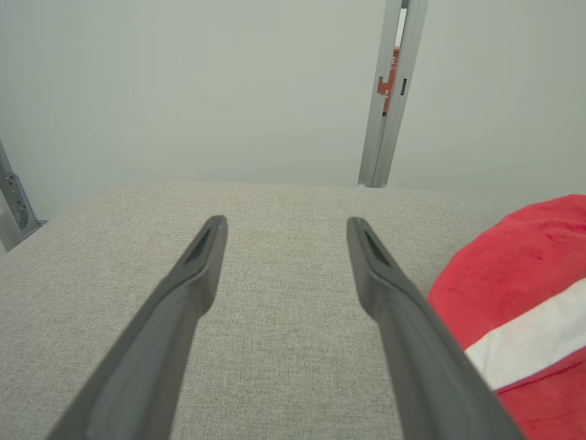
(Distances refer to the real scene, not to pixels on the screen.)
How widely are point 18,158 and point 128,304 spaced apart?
851 millimetres

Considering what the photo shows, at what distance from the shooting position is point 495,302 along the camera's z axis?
0.24 metres

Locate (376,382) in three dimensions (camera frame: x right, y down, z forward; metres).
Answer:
(0.057, 0.112, 0.209)

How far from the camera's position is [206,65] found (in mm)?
650

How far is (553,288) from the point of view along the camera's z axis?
0.24 metres

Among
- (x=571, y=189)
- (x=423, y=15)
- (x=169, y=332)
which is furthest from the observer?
(x=571, y=189)

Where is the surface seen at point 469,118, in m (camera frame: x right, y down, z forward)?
(0.413, -0.238, 0.706)

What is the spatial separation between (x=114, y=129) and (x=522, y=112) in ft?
3.25

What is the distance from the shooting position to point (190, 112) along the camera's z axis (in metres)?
0.71

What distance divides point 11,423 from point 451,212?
48.0cm

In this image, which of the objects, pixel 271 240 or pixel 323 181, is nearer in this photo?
pixel 271 240

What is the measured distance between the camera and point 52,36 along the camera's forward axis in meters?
0.61

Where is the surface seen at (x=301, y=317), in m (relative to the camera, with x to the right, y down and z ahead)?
(0.007, 0.080, 0.249)

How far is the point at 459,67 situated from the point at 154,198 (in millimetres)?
678

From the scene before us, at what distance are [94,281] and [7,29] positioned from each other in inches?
29.45

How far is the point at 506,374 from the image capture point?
0.21 m

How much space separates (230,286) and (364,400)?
139mm

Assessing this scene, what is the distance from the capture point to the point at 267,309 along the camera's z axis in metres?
0.25

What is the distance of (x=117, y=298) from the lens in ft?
0.84

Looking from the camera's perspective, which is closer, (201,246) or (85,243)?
(201,246)

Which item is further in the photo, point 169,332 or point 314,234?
point 314,234

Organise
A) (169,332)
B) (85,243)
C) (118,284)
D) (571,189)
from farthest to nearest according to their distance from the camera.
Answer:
1. (571,189)
2. (85,243)
3. (118,284)
4. (169,332)

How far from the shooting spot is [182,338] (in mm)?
69
